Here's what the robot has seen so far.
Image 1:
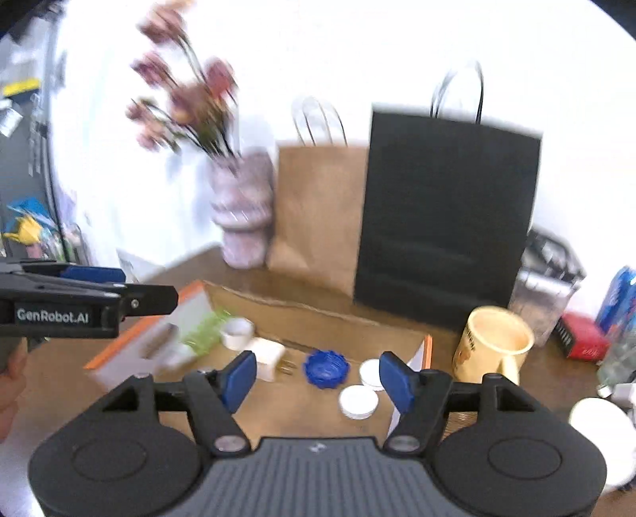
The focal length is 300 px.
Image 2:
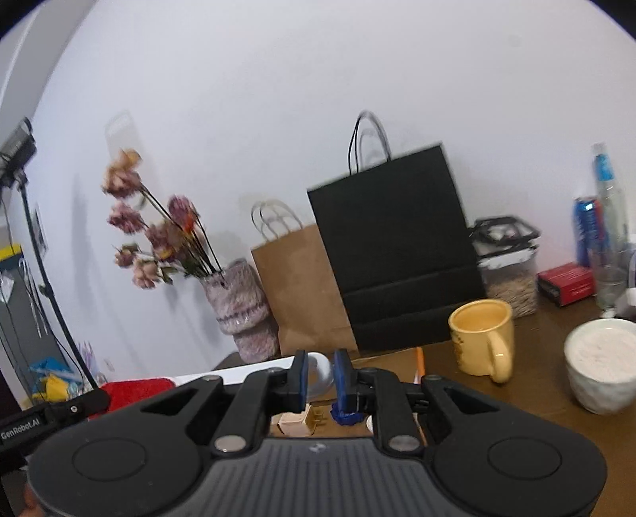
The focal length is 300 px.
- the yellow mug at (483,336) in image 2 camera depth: 34.1 cm
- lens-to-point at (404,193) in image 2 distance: 44.7 cm
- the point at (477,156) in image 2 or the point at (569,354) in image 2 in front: the point at (569,354) in image 2
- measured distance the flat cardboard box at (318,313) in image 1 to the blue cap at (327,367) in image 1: 6.8 cm
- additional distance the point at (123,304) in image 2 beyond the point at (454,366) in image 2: 65.4 cm
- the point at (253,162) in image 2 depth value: 63.5 cm
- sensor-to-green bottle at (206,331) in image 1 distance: 40.3 cm
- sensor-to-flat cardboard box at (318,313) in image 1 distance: 37.5 cm
